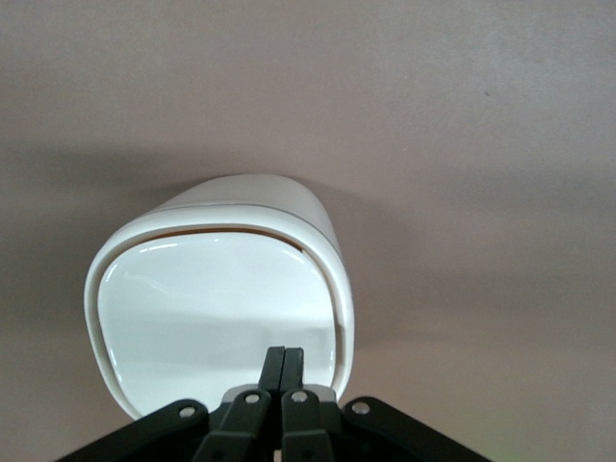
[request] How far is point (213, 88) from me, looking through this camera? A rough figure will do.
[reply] 26cm.
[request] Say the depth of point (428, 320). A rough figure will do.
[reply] 33cm.
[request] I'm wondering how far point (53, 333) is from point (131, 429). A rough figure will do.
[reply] 30cm.
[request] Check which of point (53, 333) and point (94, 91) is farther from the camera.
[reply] Point (53, 333).
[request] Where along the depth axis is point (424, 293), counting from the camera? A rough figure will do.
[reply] 32cm.
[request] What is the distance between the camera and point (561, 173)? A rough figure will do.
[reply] 29cm.
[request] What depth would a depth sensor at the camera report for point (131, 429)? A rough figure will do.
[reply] 9cm.
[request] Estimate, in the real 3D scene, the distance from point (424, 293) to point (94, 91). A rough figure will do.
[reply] 30cm.
